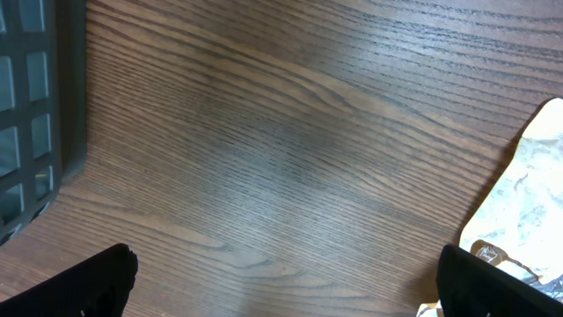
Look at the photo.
1. I'm checking: the point at column 11, row 135 further than 0.069 m from the camera? Yes or no?
yes
2. Report the point-to-point distance between the point at column 383, row 102 and the point at column 11, row 135. No need to be exact.
0.21 m
3. The point at column 45, row 260 and the point at column 217, row 46: which is further from the camera?
the point at column 45, row 260
4. Depth estimate for the point at column 387, row 20, please. No need to be exact.
0.17 m
5. Camera-to-point at column 95, row 282 range? No need to be exact.
0.07 m
6. How far does the point at column 473, row 259 lie from the point of view of this shot? No need to be exact.
0.08 m
7. Tell me the distance from the viewpoint to the point at column 383, row 102. No need to be exact.
0.19 m
